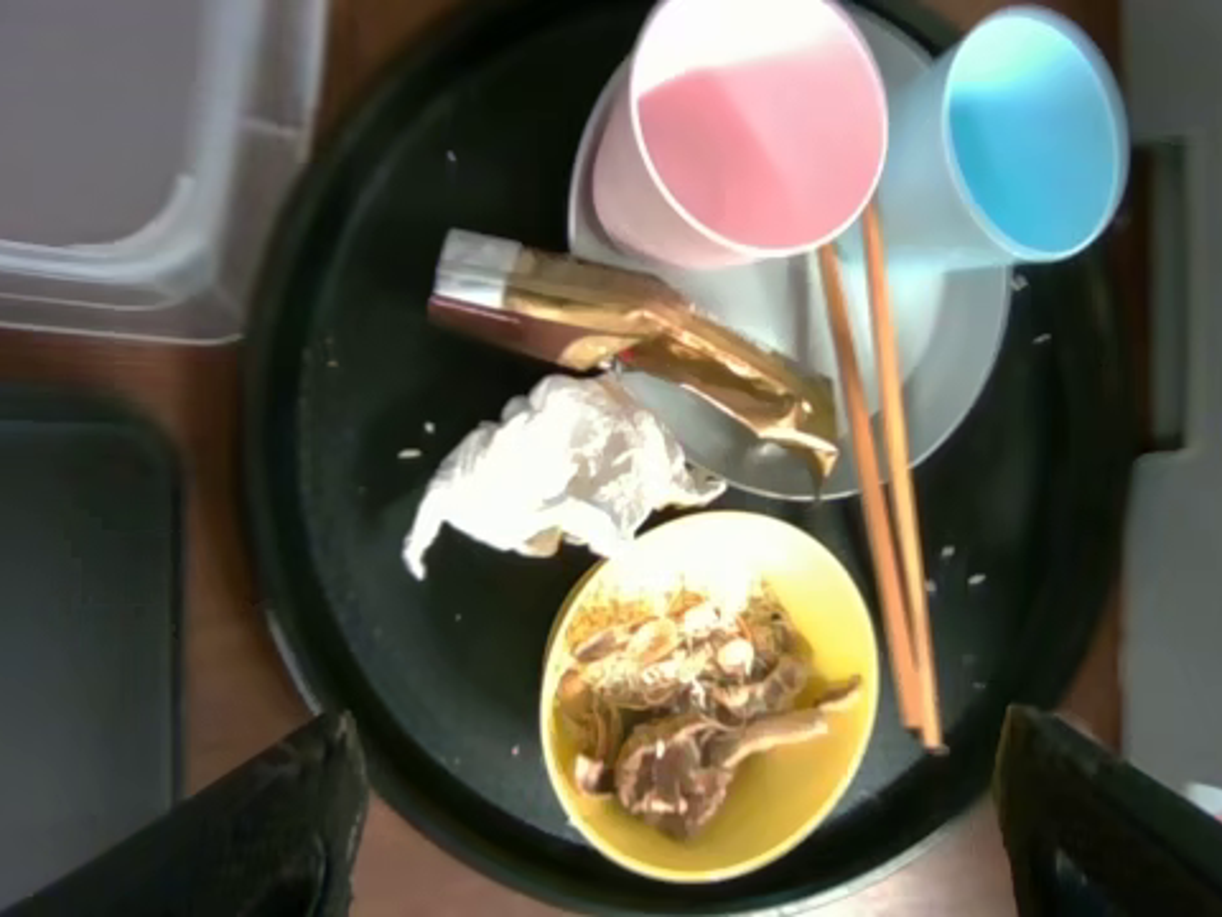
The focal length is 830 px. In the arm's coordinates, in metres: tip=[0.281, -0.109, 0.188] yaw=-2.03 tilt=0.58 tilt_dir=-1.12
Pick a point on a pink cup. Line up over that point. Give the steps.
Pink cup: pixel (739, 161)
Spot straight below the gripper: (463, 552)
Gap right in the image ~ 0.075 m
Gap up in the image ~ 0.124 m
Image right, in the arm's axes = (cos(yaw), sin(yaw)) = (cos(-2.03), sin(-2.03)) = (-0.443, -0.896)
Image up, in the arm's axes = (-sin(yaw), cos(yaw)) = (0.896, -0.443)
Move = gap right * image right + gap up * image up = 0.075 * (-0.443, -0.896) + 0.124 * (0.896, -0.443) = (0.078, -0.122) m
Target = tip + move = (0.281, -0.109) + (0.078, -0.122) = (0.359, -0.231) m
Length of the move = sqrt(0.078**2 + (-0.122)**2) = 0.145 m
Lined up before moving (within 0.02 m)? 0.145 >= 0.02, so no
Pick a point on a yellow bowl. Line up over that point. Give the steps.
Yellow bowl: pixel (795, 778)
Spot straight below the gripper: (463, 552)
Gap right in the image ~ 0.113 m
Gap up in the image ~ -0.081 m
Image right, in the arm's axes = (cos(yaw), sin(yaw)) = (cos(-2.03), sin(-2.03)) = (-0.443, -0.896)
Image up, in the arm's axes = (-sin(yaw), cos(yaw)) = (0.896, -0.443)
Move = gap right * image right + gap up * image up = 0.113 * (-0.443, -0.896) + (-0.081) * (0.896, -0.443) = (-0.123, -0.065) m
Target = tip + move = (0.281, -0.109) + (-0.123, -0.065) = (0.158, -0.174) m
Length of the move = sqrt((-0.123)**2 + (-0.065)**2) = 0.139 m
Lined up before moving (within 0.02 m)? 0.139 >= 0.02, so no
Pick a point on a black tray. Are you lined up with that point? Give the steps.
Black tray: pixel (411, 650)
Spot straight below the gripper: (463, 552)
Gap right in the image ~ -0.017 m
Gap up in the image ~ -0.032 m
Image right, in the arm's axes = (cos(yaw), sin(yaw)) = (cos(-2.03), sin(-2.03)) = (-0.443, -0.896)
Image up, in the arm's axes = (-sin(yaw), cos(yaw)) = (0.896, -0.443)
Move = gap right * image right + gap up * image up = -0.017 * (-0.443, -0.896) + (-0.032) * (0.896, -0.443) = (-0.021, 0.029) m
Target = tip + move = (0.281, -0.109) + (-0.021, 0.029) = (0.260, -0.080) m
Length of the move = sqrt((-0.021)**2 + 0.029**2) = 0.036 m
Lined up (within 0.02 m)? 0.036 >= 0.02, so no
